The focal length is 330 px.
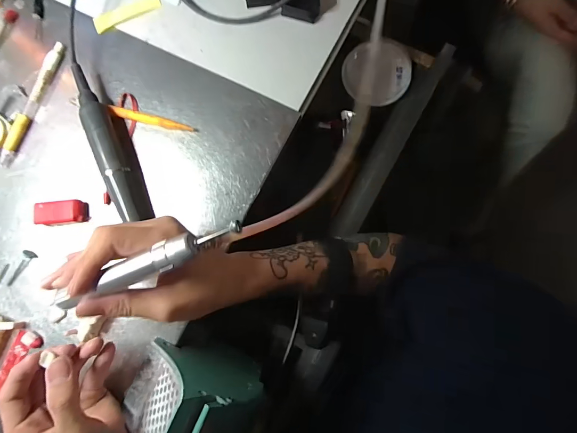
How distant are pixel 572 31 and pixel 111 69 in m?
0.673

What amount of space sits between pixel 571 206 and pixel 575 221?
0.060m

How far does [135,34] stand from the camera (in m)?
0.341

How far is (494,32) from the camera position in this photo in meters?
0.600

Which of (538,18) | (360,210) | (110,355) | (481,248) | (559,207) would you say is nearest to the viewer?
(110,355)

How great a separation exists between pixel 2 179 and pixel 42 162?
0.153 feet

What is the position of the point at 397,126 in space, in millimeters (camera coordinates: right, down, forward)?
(137, -114, 428)

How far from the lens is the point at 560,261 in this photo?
1318 mm

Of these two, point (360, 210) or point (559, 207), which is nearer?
point (360, 210)

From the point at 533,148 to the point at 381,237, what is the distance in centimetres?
45.6

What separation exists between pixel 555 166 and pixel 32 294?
1603 millimetres

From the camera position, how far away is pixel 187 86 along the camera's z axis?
33.2 centimetres

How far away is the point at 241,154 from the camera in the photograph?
31.7 cm

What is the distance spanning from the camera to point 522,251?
139.3cm

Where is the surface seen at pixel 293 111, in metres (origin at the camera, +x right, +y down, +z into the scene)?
(0.004, -0.102, 0.322)

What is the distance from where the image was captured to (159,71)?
333 millimetres

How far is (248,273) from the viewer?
10.27 inches

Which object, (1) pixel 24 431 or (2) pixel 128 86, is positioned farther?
(2) pixel 128 86

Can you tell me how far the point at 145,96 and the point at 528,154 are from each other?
657 mm

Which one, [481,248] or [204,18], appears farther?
[481,248]

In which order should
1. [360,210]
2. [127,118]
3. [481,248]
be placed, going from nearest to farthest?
1. [127,118]
2. [360,210]
3. [481,248]

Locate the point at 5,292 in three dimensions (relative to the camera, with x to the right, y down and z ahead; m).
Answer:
(-0.280, 0.075, 0.305)

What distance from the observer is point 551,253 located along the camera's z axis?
1.337 meters
